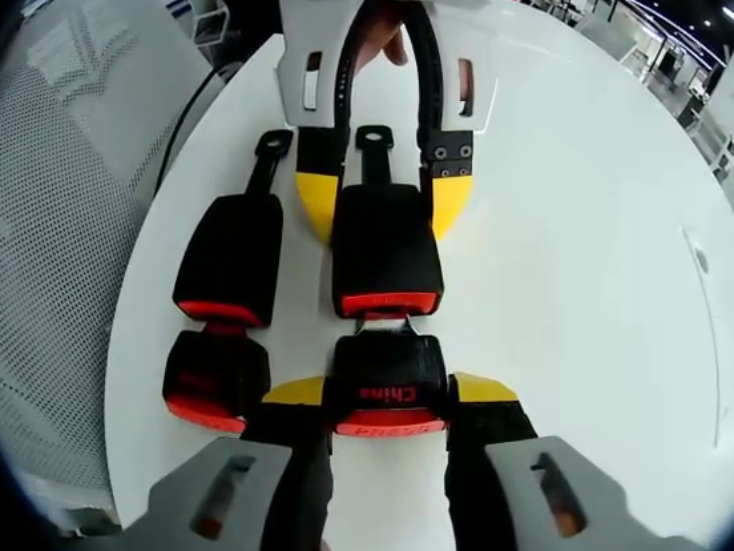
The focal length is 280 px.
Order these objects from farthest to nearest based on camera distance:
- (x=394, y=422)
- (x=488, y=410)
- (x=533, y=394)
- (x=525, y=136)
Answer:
(x=525, y=136)
(x=533, y=394)
(x=394, y=422)
(x=488, y=410)

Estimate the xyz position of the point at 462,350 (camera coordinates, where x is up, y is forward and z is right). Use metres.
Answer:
(-0.039, 0.136, 0.049)

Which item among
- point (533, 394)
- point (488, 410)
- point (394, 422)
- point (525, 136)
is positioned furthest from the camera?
point (525, 136)

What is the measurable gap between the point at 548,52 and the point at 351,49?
493 mm

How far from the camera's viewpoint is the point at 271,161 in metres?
0.176

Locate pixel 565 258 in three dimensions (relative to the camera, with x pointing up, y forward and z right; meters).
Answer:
(0.010, 0.160, 0.137)

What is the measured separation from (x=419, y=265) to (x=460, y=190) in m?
0.044

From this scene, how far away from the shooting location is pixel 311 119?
10.2 cm

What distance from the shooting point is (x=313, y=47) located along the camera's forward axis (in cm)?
8.1

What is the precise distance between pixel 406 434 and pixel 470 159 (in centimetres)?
12.5

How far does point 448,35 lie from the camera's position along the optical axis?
0.247 ft

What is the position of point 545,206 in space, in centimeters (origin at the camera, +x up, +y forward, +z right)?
(5.0, 17.7, 13.4)

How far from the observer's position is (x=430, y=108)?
101 mm

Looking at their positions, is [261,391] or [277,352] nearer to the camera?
[261,391]

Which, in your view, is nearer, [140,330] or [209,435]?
[209,435]

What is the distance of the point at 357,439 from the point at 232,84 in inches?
14.13

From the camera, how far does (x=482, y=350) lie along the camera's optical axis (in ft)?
0.446

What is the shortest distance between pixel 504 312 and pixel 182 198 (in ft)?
0.760

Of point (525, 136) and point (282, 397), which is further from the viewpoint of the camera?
point (525, 136)

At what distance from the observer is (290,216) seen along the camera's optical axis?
167mm

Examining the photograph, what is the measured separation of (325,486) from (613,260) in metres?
0.241

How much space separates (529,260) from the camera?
158 mm

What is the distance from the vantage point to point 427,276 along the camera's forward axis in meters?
0.119
